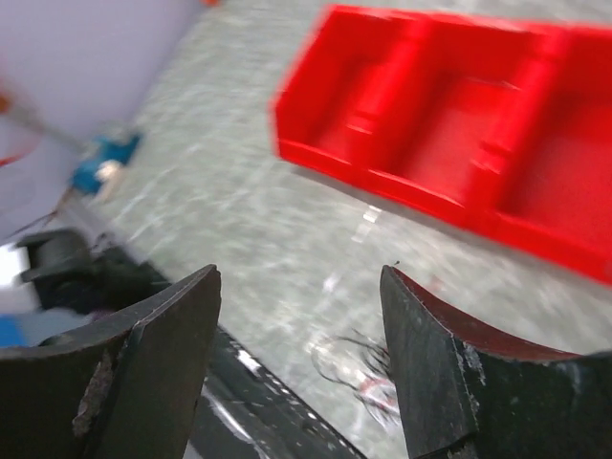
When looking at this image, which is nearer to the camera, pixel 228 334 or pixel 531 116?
pixel 531 116

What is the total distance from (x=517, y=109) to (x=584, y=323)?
0.180m

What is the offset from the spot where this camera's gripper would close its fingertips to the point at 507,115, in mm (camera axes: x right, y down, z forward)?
(159, -108, 147)

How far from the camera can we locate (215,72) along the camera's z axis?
60.2 cm

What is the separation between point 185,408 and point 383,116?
0.308 metres

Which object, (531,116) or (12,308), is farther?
(12,308)

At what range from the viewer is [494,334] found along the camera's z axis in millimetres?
82

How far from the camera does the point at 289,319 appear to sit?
0.414m

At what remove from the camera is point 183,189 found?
552 millimetres

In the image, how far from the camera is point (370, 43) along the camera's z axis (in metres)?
0.436

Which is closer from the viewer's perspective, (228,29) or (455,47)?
(455,47)

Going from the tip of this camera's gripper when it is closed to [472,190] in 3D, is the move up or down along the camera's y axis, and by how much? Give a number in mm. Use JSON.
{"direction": "up", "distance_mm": 49}

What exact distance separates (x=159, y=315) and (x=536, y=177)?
1.179 ft

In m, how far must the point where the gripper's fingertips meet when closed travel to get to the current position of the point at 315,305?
0.265

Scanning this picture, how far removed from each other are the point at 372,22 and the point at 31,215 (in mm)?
654

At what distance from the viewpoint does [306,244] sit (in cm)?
43.4

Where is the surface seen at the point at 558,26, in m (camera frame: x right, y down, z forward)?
(0.199, -0.163, 0.302)

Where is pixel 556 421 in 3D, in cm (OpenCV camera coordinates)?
(3.0, 2.4, 4.6)

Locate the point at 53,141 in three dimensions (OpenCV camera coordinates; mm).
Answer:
(-445, -148, 635)

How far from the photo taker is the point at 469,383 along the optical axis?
0.208ft

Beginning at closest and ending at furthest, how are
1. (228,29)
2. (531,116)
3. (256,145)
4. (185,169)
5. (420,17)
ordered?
(531,116) → (420,17) → (256,145) → (185,169) → (228,29)

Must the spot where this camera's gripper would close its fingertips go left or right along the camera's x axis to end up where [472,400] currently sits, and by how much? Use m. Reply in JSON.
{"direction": "right", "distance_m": 0.032}

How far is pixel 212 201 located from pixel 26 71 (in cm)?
36.0

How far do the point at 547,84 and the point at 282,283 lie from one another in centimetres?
31.5

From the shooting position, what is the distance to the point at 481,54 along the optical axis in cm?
36.7

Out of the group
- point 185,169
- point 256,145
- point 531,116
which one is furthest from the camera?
point 185,169

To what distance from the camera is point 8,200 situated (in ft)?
2.051
